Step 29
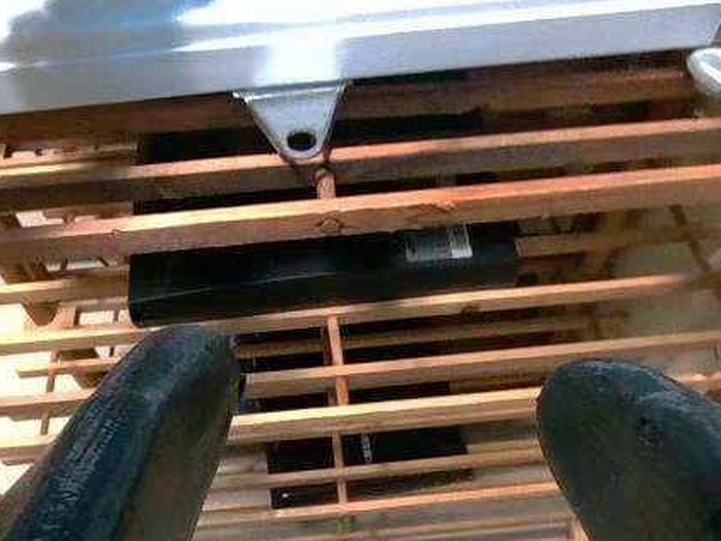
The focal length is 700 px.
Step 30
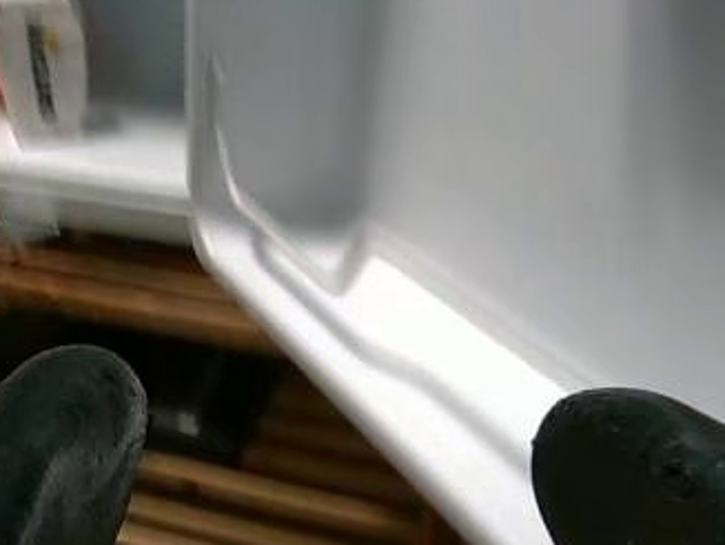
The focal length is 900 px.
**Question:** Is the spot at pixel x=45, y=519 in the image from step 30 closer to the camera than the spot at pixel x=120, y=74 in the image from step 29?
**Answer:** yes

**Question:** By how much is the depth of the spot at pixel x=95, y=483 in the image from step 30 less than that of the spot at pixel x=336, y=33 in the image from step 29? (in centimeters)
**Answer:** 20.5

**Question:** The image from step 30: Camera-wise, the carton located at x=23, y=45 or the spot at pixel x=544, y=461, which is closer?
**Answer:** spot at pixel x=544, y=461

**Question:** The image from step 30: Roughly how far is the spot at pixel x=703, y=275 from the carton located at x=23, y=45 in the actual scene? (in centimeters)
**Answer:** 49.2

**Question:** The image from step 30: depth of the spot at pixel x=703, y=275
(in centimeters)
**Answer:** 22.9

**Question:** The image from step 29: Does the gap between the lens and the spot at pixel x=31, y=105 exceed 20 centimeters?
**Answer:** yes

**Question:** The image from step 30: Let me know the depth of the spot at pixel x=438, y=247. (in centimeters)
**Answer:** 33.3

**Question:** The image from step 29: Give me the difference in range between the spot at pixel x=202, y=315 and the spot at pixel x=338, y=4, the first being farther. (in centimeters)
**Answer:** 17.2

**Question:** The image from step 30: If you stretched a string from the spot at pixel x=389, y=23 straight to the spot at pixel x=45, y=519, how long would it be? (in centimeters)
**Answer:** 29.9

